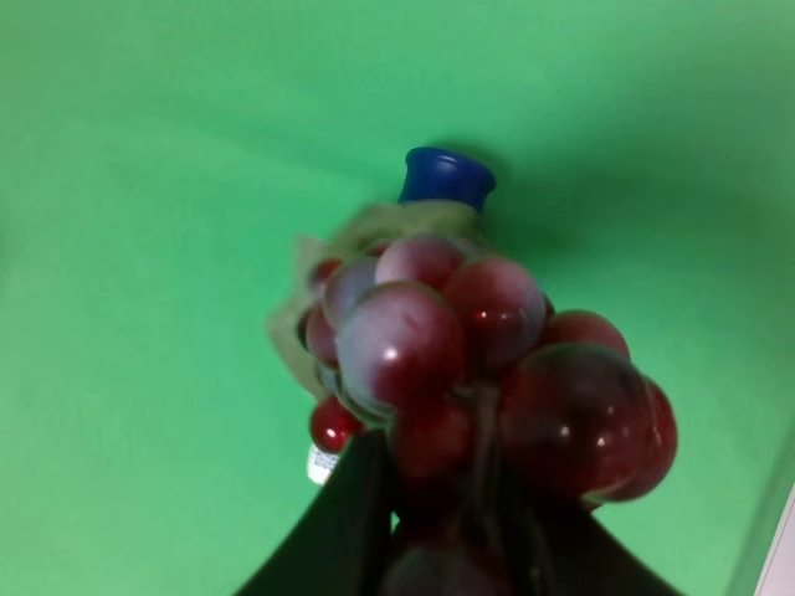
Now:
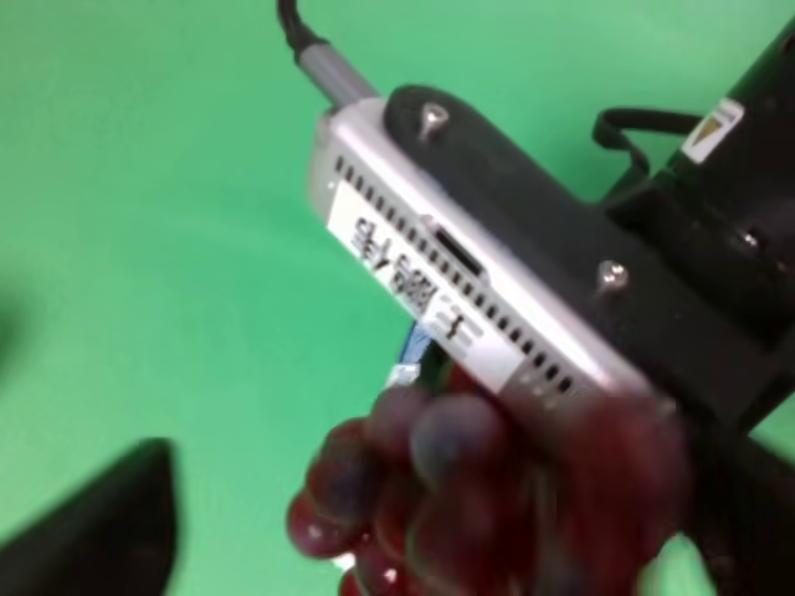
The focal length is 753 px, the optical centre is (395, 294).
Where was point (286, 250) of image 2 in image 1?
[253, 168]
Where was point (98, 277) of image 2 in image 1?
[58, 201]
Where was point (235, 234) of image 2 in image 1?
[199, 152]
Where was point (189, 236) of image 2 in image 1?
[150, 156]
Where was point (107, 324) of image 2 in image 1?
[70, 251]
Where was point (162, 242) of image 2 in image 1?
[122, 163]
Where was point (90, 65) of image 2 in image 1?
out of view
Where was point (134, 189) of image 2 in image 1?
[89, 107]
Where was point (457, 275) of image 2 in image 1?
moved
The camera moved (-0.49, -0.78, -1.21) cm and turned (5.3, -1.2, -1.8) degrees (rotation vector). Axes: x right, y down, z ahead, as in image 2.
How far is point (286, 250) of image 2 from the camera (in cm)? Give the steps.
In image 1: (253, 168)
Lens distortion: small
Corrected for the turn = (253, 168) rotated by (-5.3, 1.2, 1.8) degrees = (274, 235)
Parallax in y = 235 - 250 = -15 px
Pixels from centre = 235 - 294 = -59 px
Depth = (focal length * move down - pixels from centre * move ahead) / parallax = (753 * (-0.78) - (-59) * (-1.21)) / (-15) = (-587.34 - 71.39) / (-15) = -658.73 / (-15) = 43.9 cm
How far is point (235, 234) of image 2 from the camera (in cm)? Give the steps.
In image 1: (199, 152)
Lens distortion: small
Corrected for the turn = (199, 152) rotated by (-5.3, 1.2, 1.8) degrees = (222, 218)
Parallax in y = 218 - 234 = -16 px
Pixels from centre = 218 - 294 = -76 px
Depth = (focal length * move down - pixels from centre * move ahead) / parallax = (753 * (-0.78) - (-76) * (-1.21)) / (-16) = (-587.34 - 91.96) / (-16) = -679.3 / (-16) = 42.5 cm
